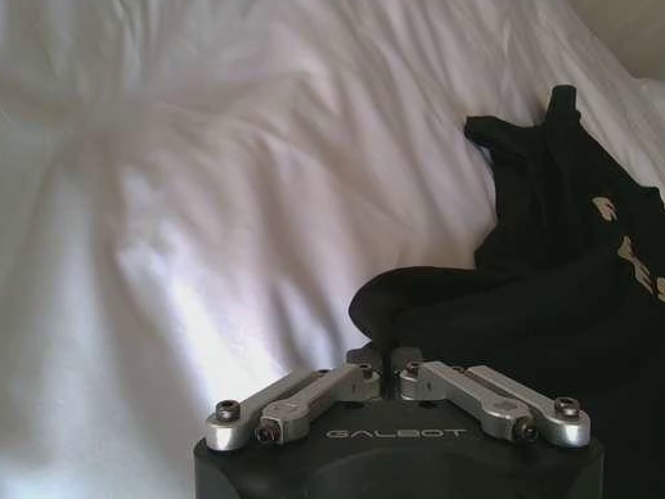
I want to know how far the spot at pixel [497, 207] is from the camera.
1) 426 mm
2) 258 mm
1)

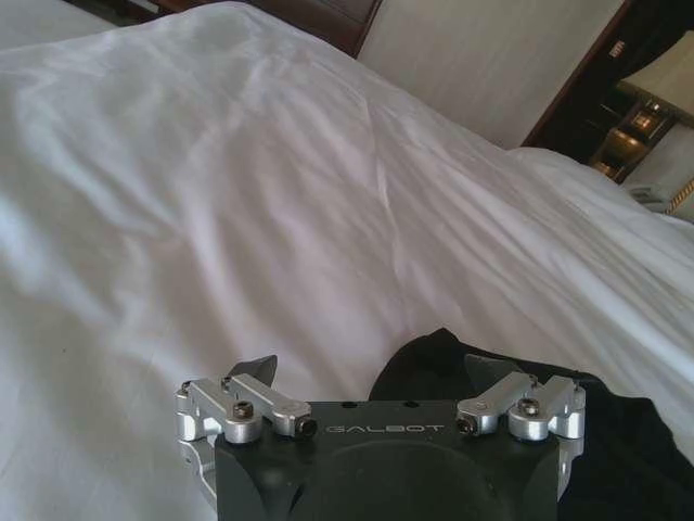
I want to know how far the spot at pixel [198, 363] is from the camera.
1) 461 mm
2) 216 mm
2)

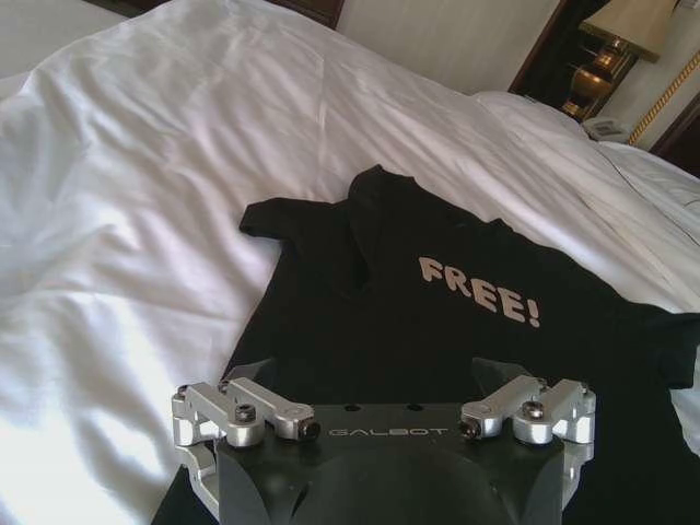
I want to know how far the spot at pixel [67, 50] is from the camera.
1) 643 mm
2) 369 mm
1)

